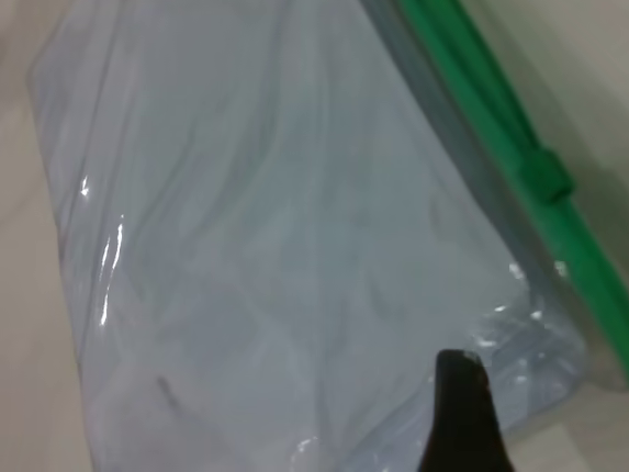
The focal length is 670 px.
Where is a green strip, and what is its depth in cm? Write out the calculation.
Location: (476, 82)
Endpoints: (500, 168), (540, 143)
Apparent size = √((540 − 500)² + (168 − 143)²) = 47 px
Real size ≈ 1.1 cm
Depth = focal length × real size / apparent size = 670 × 1.1 / 47 = 15.7 cm
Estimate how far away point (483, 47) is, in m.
0.172
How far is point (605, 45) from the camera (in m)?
0.161
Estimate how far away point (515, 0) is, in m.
0.180
